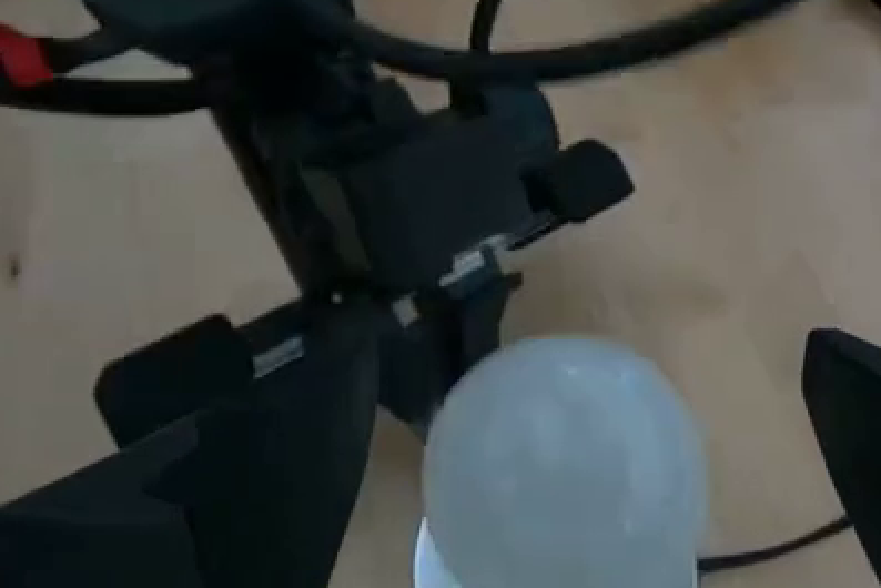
- fingertip plane to the bulb @ (564, 471): 1.6 cm
- gripper-frame vertical shift to the bulb @ (564, 471): 3.6 cm down
